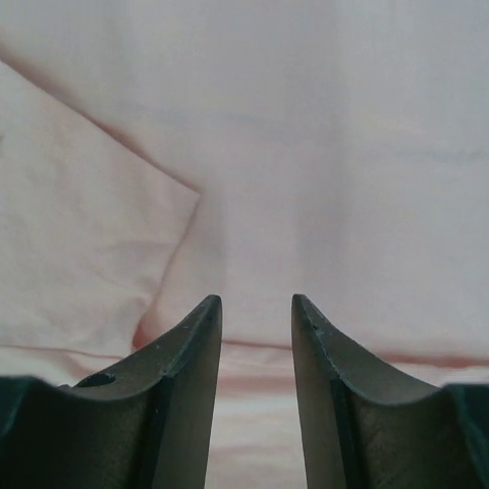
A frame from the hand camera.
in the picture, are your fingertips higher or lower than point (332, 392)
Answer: higher
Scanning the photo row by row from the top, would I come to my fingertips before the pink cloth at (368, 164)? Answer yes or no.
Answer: no
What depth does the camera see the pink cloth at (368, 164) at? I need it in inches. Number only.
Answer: 9.2
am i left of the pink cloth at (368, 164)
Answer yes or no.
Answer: yes
